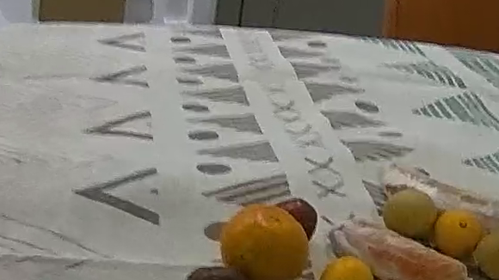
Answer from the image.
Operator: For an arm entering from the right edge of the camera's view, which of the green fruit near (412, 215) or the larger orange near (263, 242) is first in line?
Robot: the green fruit
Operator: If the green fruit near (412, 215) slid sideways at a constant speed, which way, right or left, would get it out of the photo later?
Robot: left
